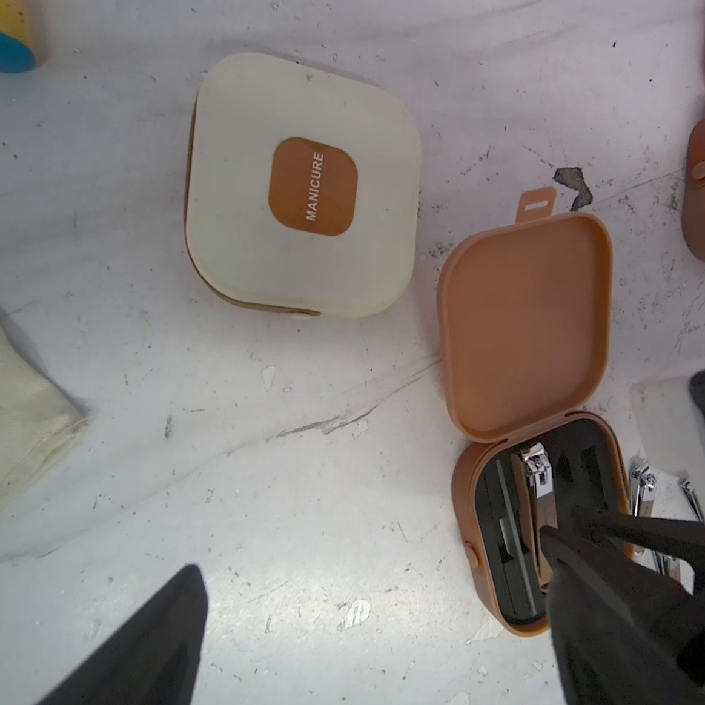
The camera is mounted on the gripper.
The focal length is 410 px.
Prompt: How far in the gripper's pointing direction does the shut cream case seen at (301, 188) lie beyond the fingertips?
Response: 141 millimetres

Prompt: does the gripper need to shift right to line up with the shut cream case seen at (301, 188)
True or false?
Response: false

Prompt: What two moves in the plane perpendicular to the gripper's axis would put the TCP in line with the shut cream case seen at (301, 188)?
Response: left by 38 millimetres, then up by 68 millimetres

